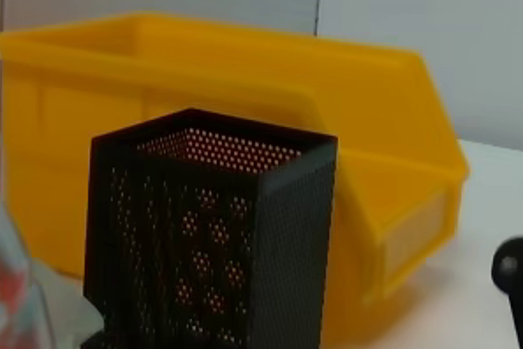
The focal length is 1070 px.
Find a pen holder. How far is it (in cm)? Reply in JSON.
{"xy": [210, 208], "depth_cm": 37.7}
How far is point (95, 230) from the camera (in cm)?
40.0
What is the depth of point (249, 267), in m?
0.375
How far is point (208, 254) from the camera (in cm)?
38.0
